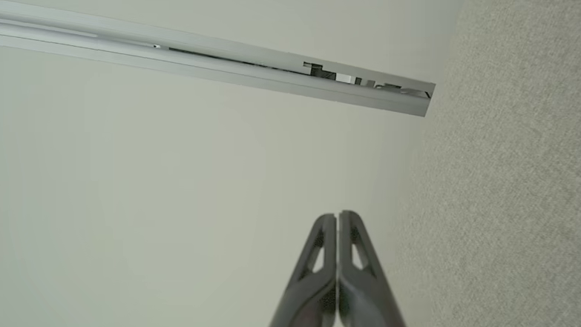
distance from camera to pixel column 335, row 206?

Roughly 76.4 centimeters.

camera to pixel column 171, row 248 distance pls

Roughly 82.7 centimeters.

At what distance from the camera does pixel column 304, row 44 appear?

Roughly 66.5 centimeters.

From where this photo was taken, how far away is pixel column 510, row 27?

Roughly 25.5 centimeters.

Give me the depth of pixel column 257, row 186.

Roughly 76.5 centimeters.

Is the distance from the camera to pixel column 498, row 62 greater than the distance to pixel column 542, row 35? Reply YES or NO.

YES.

